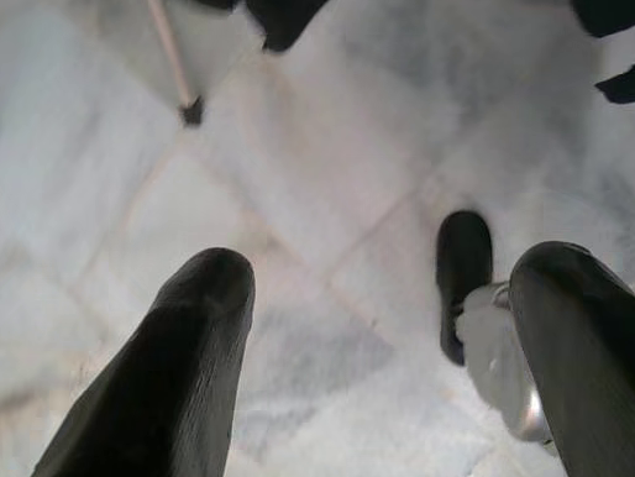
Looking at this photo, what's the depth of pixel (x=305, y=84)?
It's roughly 23.8 inches from the lens.

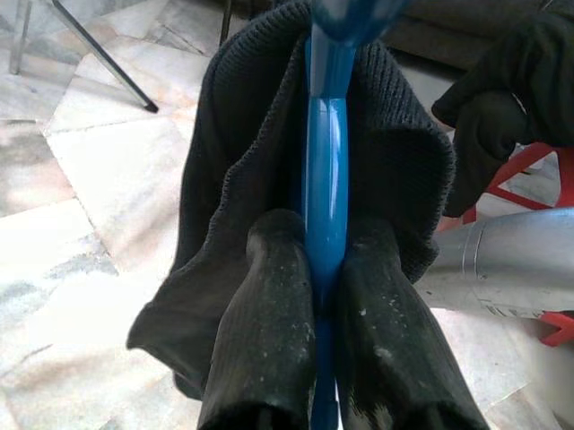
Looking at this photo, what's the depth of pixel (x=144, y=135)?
It's roughly 38.7 inches from the lens.

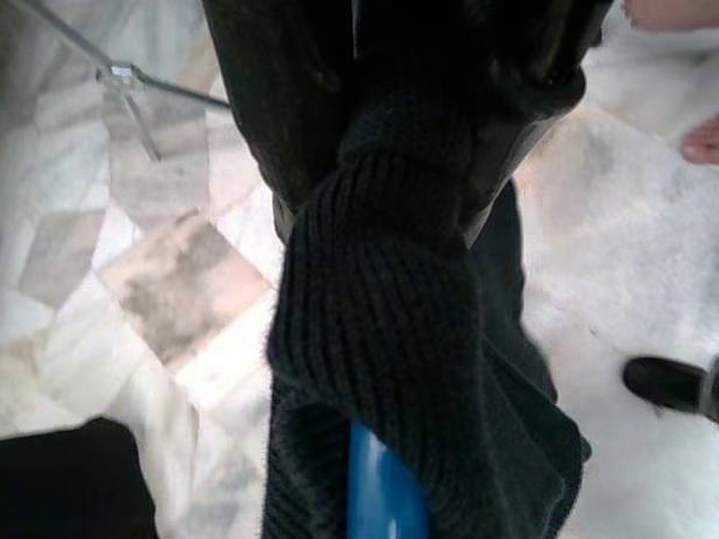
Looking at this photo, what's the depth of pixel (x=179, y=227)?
It's roughly 42.5 inches from the lens.

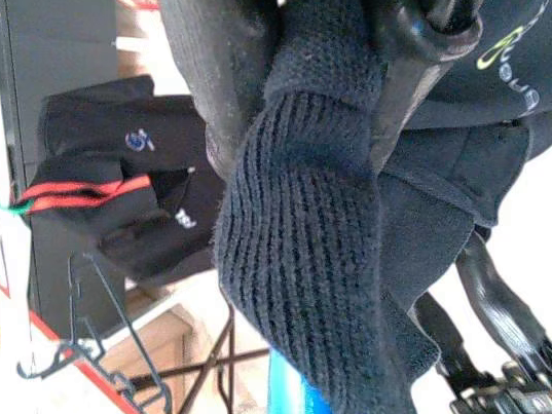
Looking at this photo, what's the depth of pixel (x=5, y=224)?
It's roughly 21.9 inches from the lens.

